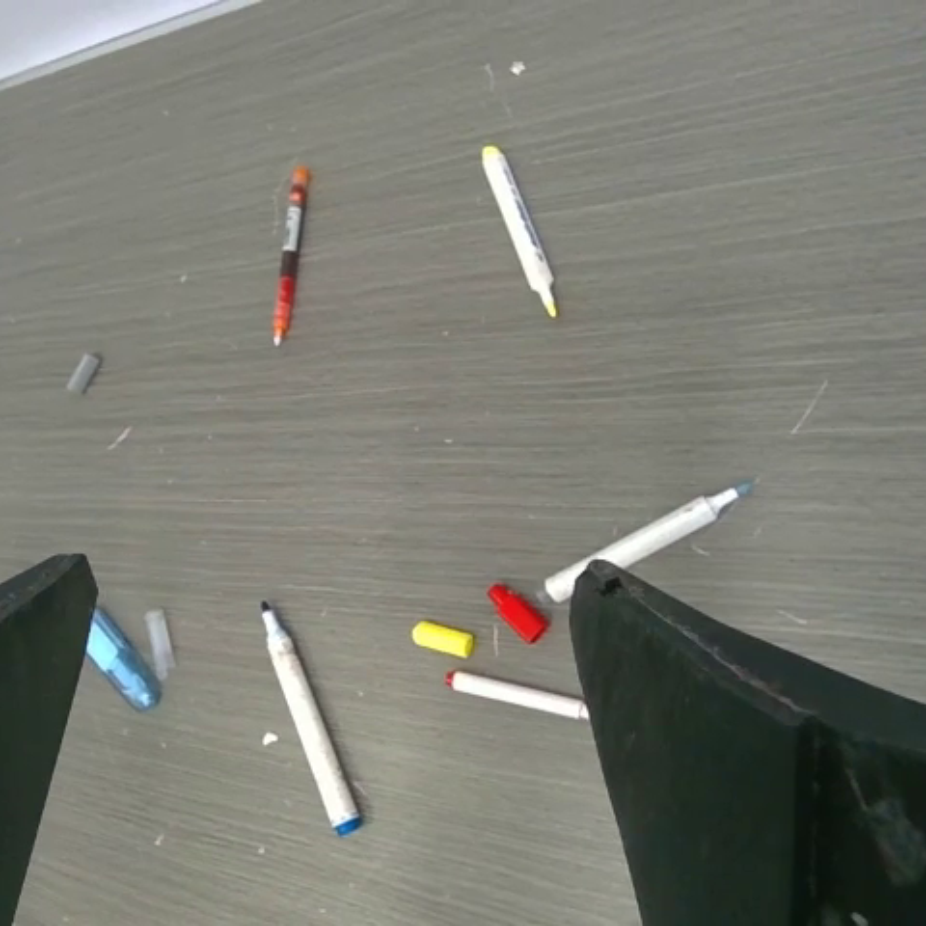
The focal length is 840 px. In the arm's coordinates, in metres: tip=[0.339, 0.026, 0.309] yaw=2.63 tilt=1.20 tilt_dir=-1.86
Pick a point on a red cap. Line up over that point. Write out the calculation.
Red cap: pixel (517, 612)
Spot straight below the gripper: (637, 651)
Gap right in the image ~ -0.054 m
Gap up in the image ~ 0.020 m
Image right, in the arm's axes = (cos(yaw), sin(yaw)) = (cos(2.63), sin(2.63)) = (-0.872, 0.490)
Image up, in the arm's axes = (-sin(yaw), cos(yaw)) = (-0.490, -0.872)
Move = gap right * image right + gap up * image up = -0.054 * (-0.872, 0.490) + 0.020 * (-0.490, -0.872) = (0.037, -0.044) m
Goal = tip + move = (0.339, 0.026) + (0.037, -0.044) = (0.376, -0.018) m
Distance to move = sqrt(0.037**2 + (-0.044)**2) = 0.057 m
Already lined up (within 0.02 m)? 0.057 >= 0.02, so no
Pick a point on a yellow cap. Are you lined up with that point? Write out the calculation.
Yellow cap: pixel (438, 637)
Spot straight below the gripper: (637, 651)
Gap right in the image ~ -0.100 m
Gap up in the image ~ 0.010 m
Image right, in the arm's axes = (cos(yaw), sin(yaw)) = (cos(2.63), sin(2.63)) = (-0.872, 0.490)
Image up, in the arm's axes = (-sin(yaw), cos(yaw)) = (-0.490, -0.872)
Move = gap right * image right + gap up * image up = -0.100 * (-0.872, 0.490) + 0.010 * (-0.490, -0.872) = (0.082, -0.058) m
Goal = tip + move = (0.339, 0.026) + (0.082, -0.058) = (0.421, -0.032) m
Distance to move = sqrt(0.082**2 + (-0.058)**2) = 0.100 m
Lined up (within 0.02 m)? 0.100 >= 0.02, so no
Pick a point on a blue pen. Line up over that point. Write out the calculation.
Blue pen: pixel (108, 651)
Spot straight below the gripper: (637, 651)
Gap right in the image ~ -0.335 m
Gap up in the image ~ 0.011 m
Image right, in the arm's axes = (cos(yaw), sin(yaw)) = (cos(2.63), sin(2.63)) = (-0.872, 0.490)
Image up, in the arm's axes = (-sin(yaw), cos(yaw)) = (-0.490, -0.872)
Move = gap right * image right + gap up * image up = -0.335 * (-0.872, 0.490) + 0.011 * (-0.490, -0.872) = (0.287, -0.174) m
Goal = tip + move = (0.339, 0.026) + (0.287, -0.174) = (0.626, -0.148) m
Distance to move = sqrt(0.287**2 + (-0.174)**2) = 0.336 m
Already lined up (within 0.02 m)? 0.336 >= 0.02, so no
